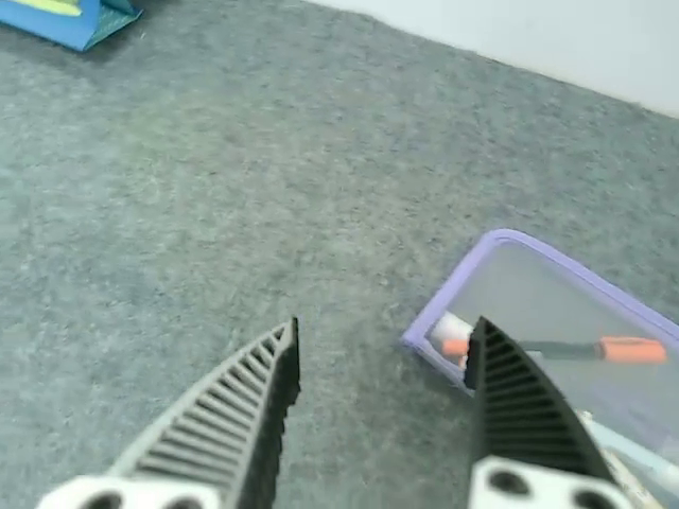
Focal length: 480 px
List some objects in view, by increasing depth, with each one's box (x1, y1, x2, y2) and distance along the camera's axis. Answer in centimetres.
purple plastic tray: [403, 229, 679, 462], 32.1 cm
orange and gray screwdriver: [431, 313, 667, 364], 32.5 cm

